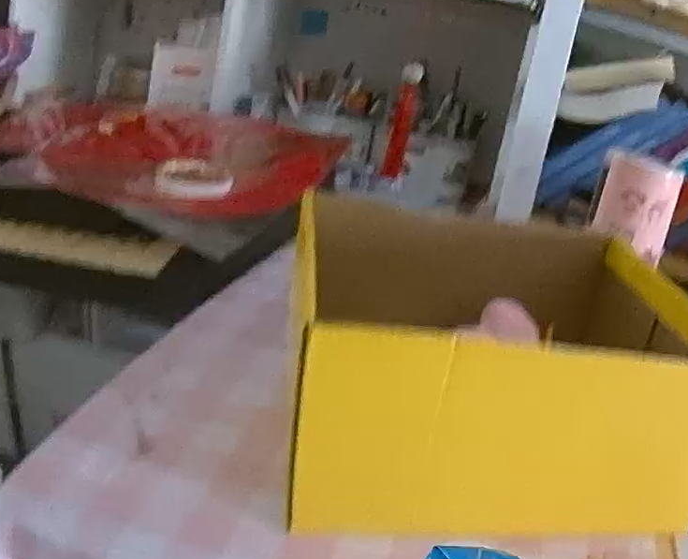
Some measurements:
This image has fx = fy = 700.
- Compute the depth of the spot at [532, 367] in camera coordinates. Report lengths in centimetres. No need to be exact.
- 31 centimetres
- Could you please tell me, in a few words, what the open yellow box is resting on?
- A pink and white checked tablecloth
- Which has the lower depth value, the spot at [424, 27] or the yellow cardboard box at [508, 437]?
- the yellow cardboard box at [508, 437]
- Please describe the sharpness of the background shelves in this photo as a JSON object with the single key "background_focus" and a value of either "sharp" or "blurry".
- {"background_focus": "blurry"}
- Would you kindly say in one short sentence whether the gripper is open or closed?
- I can't tell, because no gripper is clearly visible in the photo.
